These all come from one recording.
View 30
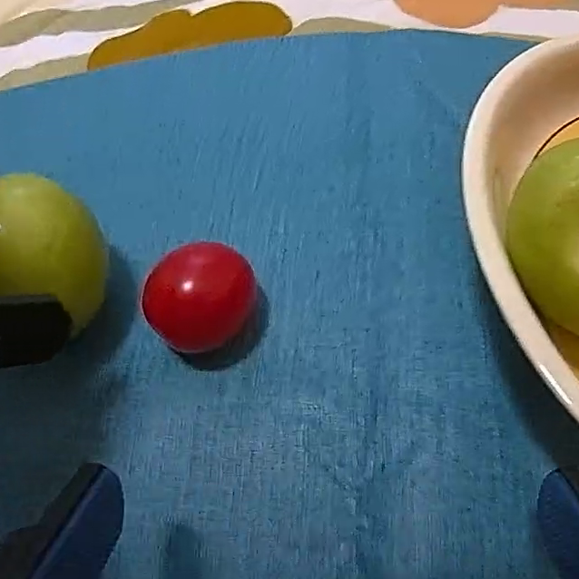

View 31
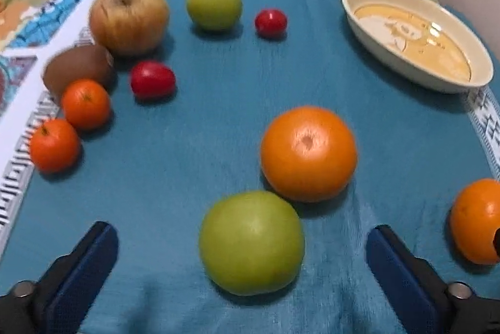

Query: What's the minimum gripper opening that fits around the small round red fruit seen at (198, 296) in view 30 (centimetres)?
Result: 3
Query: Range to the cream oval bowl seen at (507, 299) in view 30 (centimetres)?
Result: 12
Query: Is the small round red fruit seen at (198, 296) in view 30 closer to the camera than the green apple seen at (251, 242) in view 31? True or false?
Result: false
